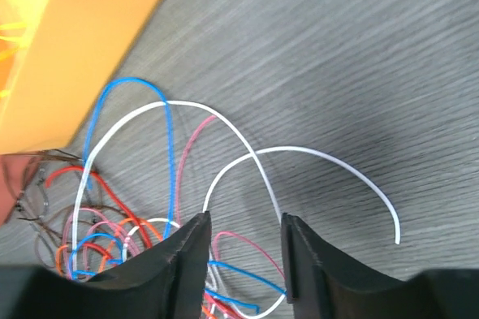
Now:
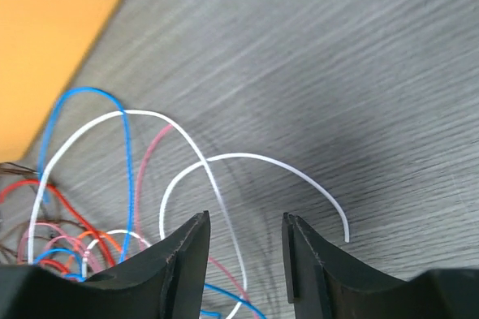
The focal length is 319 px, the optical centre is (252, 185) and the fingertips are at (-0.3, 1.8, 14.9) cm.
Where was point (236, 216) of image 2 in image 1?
[278, 209]
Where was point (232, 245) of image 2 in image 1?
[275, 238]
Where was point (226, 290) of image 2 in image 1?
[271, 282]
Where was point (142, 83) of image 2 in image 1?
[186, 73]
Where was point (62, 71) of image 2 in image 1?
[109, 61]
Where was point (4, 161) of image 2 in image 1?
[51, 147]
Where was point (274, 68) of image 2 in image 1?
[323, 60]
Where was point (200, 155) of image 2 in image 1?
[249, 147]
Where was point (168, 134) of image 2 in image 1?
[210, 125]
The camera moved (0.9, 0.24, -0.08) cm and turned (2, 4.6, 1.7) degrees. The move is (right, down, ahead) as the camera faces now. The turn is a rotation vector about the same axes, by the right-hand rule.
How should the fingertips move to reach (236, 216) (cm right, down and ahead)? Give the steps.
In image 1: (278, 209)
Lens distortion: small
Corrected for the turn = (278, 209) rotated by (-2, -4.6, -1.7) degrees = (253, 220)
Shift in x = 253 - 236 = 17 px
Pixels from centre = 253 - 252 = 1 px
Depth = (focal length · move right - pixels from centre · move ahead) / shift = (319 · 0.9 - 1 · (-0.08)) / 17 = (287.1 - (-0.08)) / 17 = 287.18 / 17 = 16.9 cm
Right of the camera = (x - centre x) · depth / focal length = (236 - 252) · 16.9 / 319 = -0.8 cm
Down from the camera = (y - centre y) · depth / focal length = (216 - 185) · 16.9 / 319 = 1.6 cm
Offset = (right, down, depth) - fingertips = (-0.8, 1.6, 16.9) - (-0.3, 1.8, 14.9) = (-0.5, -0.2, 2.0) cm
Between the fingers? maybe
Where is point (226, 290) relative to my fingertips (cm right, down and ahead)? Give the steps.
In image 1: (271, 282)
Lens distortion: small, but there's too little parallax to triangulate reliably
Depth by eye ≈ 16.3 cm
Right of the camera = (x - centre x) · depth / focal length = (226 - 252) · 16.3 / 319 = -1.3 cm
Down from the camera = (y - centre y) · depth / focal length = (290 - 185) · 16.3 / 319 = 5.4 cm
Offset = (right, down, depth) - fingertips = (-1.3, 5.4, 16.3) - (-0.3, 1.8, 14.9) = (-1.0, 3.6, 1.4) cm
Between the fingers? no
